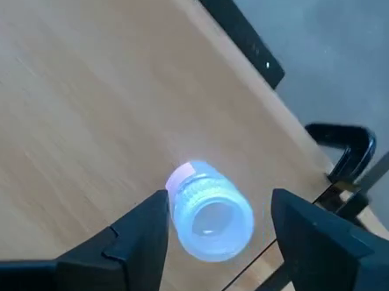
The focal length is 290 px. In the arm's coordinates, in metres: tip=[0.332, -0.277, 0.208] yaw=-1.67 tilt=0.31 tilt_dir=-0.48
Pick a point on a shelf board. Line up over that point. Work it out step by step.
Shelf board: pixel (43, 98)
Where the gripper would land: (226, 200)
Error right in the image ≈ -0.088 m
Error up in the image ≈ 0.044 m
Image right, in the arm's axes = (cos(yaw), sin(yaw)) = (cos(-1.67), sin(-1.67)) = (-0.099, -0.995)
Image up, in the arm's axes = (-sin(yaw), cos(yaw)) = (0.995, -0.099)
Move = error right × image right + error up × image up = -0.088 × (-0.099, -0.995) + 0.044 × (0.995, -0.099) = (0.052, 0.083) m
New position = tip + move = (0.332, -0.277) + (0.052, 0.083) = (0.384, -0.194) m
Length of the move = √(0.052² + 0.083²) = 0.098 m
Lined up to begin with (within 0.02 m)? 0.098 ≥ 0.02, so no
